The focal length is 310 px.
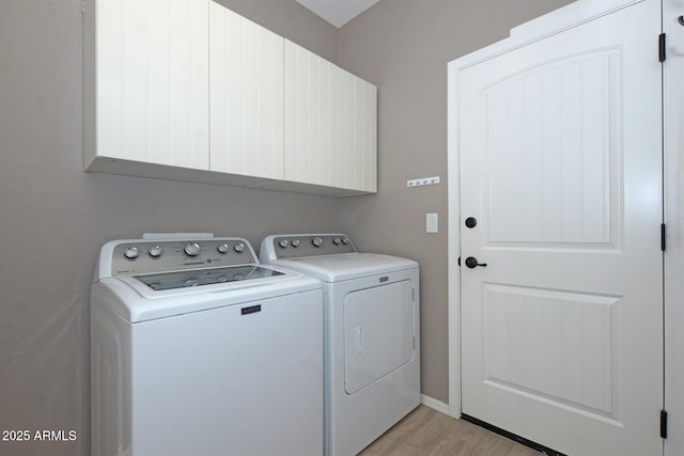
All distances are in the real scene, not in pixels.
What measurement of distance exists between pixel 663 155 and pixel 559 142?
1.21ft

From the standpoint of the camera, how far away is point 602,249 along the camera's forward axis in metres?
1.38

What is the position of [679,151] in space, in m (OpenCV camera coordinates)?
(1.32, -0.30, 1.20)

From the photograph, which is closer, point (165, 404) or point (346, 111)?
point (165, 404)

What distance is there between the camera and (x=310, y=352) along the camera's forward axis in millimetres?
1342

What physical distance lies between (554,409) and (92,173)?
248 cm

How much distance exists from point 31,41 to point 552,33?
2.34m

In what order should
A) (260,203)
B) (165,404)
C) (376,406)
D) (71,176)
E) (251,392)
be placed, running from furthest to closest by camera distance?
(260,203), (376,406), (71,176), (251,392), (165,404)

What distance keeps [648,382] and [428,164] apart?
1.46 m

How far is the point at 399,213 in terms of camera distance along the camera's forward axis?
83.7 inches

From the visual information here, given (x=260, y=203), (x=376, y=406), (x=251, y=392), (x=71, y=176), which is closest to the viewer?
(x=251, y=392)

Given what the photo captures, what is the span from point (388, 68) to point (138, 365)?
7.31ft

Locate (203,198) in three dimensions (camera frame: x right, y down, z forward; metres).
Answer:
(-0.79, -0.17, 1.76)

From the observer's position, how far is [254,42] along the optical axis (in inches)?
60.2

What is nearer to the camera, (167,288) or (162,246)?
(167,288)

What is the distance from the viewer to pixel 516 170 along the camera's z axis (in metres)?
1.62

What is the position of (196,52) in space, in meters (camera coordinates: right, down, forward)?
(-0.63, -0.76, 1.33)

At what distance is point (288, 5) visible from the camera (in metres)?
2.19

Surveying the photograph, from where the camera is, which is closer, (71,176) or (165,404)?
(165,404)

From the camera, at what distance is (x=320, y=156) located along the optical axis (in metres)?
1.85

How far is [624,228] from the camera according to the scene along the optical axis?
4.34ft

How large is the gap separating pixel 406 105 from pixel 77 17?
178cm

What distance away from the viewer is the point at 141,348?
0.91 m
